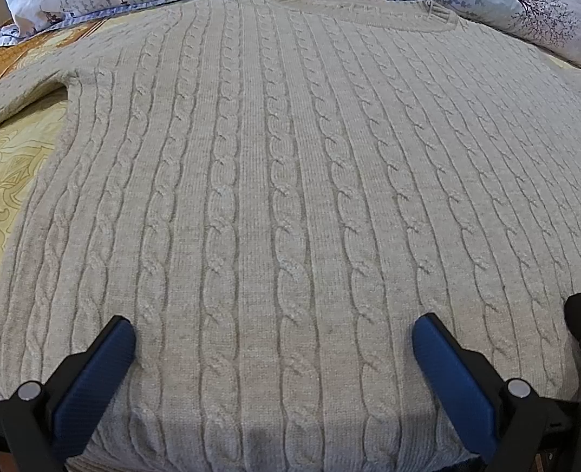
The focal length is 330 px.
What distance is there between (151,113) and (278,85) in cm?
7.9

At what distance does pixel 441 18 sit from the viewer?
0.294 metres

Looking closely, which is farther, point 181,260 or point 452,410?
point 181,260

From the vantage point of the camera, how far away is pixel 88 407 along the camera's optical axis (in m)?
0.069

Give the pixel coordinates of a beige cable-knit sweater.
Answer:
(277, 177)

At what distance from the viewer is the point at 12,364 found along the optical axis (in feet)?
0.298

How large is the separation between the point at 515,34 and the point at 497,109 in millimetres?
275

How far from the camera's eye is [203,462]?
3.58 inches

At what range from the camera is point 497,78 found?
22.7 centimetres

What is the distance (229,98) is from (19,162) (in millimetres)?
143

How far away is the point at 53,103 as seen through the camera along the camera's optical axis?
0.626 ft

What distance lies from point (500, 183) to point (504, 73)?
0.558ft

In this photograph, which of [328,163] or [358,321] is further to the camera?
[328,163]

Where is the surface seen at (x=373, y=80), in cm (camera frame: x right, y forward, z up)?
(5.7, 20.0, 10.3)

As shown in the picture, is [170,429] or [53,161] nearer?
[170,429]

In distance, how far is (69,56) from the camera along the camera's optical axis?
0.764 feet

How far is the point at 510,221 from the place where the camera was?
0.138m

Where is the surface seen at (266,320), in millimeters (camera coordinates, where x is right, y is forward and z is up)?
(-8, 112, -29)
